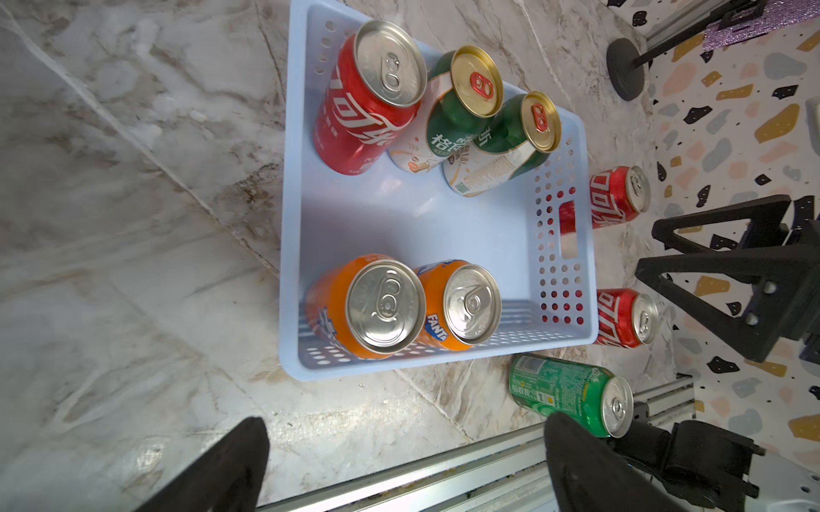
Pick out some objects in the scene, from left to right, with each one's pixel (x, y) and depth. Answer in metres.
orange soda can: [371, 306]; 0.170 m
red soda can: [376, 89]; 0.183 m
green soda can: [464, 92]; 0.217 m
orange soda can: [464, 304]; 0.200 m
green soda can: [522, 136]; 0.246 m
light blue plastic basket: [532, 231]; 0.390 m
green soda can: [601, 401]; 0.275 m
red soda can: [618, 195]; 0.326 m

